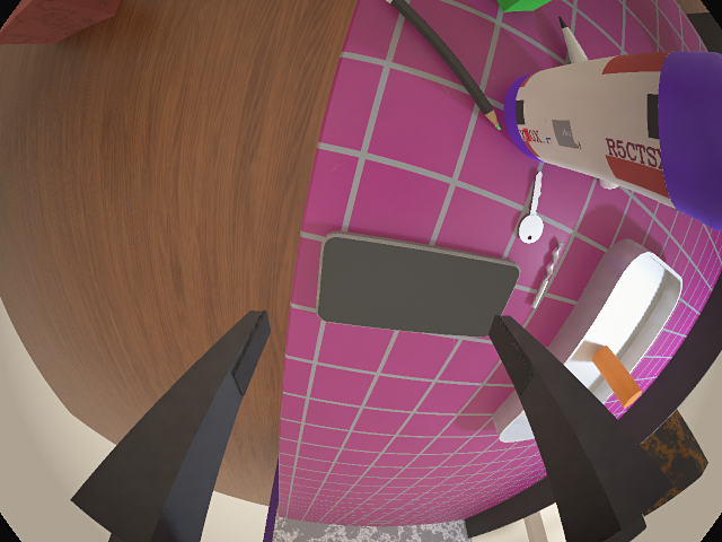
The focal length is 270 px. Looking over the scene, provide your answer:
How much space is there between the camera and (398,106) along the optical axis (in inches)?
5.46

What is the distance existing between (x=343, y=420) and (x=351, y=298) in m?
0.18

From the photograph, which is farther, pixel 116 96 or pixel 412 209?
pixel 116 96

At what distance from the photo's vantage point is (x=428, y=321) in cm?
20.1

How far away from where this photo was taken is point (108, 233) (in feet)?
2.67

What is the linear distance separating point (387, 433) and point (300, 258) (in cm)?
25.4

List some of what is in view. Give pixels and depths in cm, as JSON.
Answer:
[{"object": "pencil", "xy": [447, 58], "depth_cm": 11.7}, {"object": "tray", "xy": [614, 329], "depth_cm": 22.3}, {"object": "key", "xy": [531, 219], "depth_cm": 16.6}, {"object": "phone", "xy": [411, 286], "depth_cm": 18.7}, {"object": "cylinder", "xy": [616, 376], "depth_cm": 19.8}]

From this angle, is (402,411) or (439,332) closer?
(439,332)

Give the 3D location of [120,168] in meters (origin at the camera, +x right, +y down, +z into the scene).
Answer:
(-0.925, -0.392, 0.691)

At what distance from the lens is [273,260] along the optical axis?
2.875 ft

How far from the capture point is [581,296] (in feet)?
0.66

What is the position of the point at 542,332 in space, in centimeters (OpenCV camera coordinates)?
(18.0, 6.1, 22.2)

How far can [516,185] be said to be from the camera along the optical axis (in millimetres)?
159

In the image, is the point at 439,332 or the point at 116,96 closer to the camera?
the point at 439,332

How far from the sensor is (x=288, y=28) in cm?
52.9

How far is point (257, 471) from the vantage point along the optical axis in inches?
74.03

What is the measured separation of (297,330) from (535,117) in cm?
22.4

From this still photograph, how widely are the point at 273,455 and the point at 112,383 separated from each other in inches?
57.70
